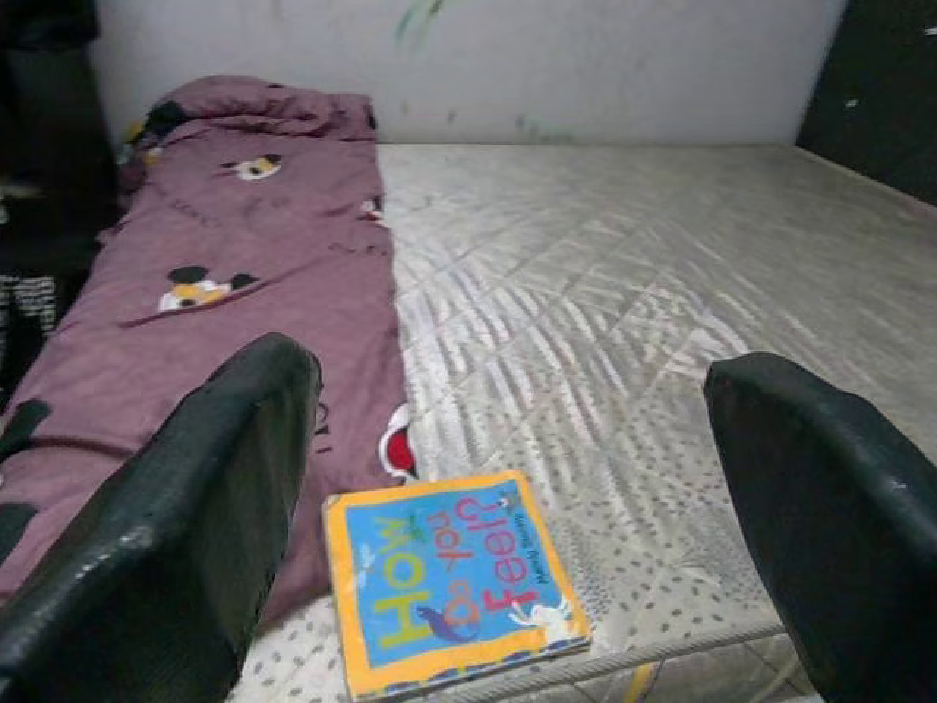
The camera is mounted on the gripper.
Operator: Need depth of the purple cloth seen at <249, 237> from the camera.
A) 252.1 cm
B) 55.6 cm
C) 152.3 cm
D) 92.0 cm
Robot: D)
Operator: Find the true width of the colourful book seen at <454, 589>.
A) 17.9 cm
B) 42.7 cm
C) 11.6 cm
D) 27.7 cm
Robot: A)
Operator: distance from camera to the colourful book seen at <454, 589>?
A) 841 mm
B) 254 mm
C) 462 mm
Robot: C)
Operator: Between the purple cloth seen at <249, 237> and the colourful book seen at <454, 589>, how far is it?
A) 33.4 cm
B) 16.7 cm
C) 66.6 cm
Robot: C)
